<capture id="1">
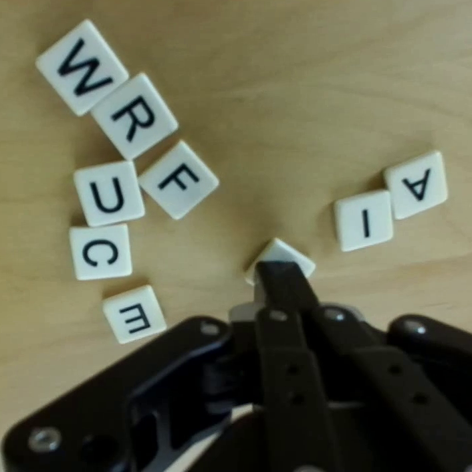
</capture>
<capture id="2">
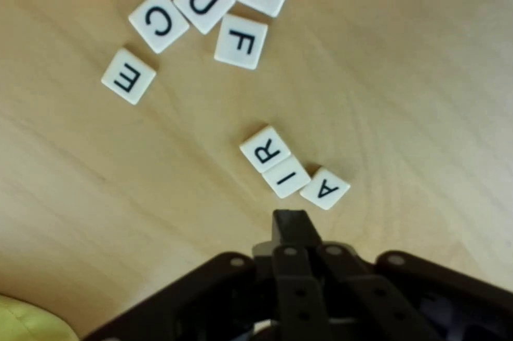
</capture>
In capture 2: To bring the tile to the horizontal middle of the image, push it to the right.
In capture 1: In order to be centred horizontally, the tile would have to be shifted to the right.
